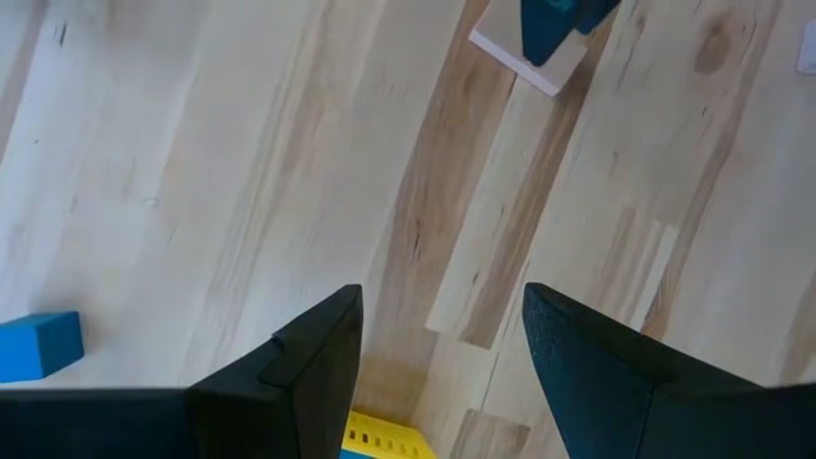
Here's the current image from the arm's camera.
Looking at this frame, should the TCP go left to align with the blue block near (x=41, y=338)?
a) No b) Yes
b)
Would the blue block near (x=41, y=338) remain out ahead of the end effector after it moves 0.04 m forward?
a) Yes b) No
a)
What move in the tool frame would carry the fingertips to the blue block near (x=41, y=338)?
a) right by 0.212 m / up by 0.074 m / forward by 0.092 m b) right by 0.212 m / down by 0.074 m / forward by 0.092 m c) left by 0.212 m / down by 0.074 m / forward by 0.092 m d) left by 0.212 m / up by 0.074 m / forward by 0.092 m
c)
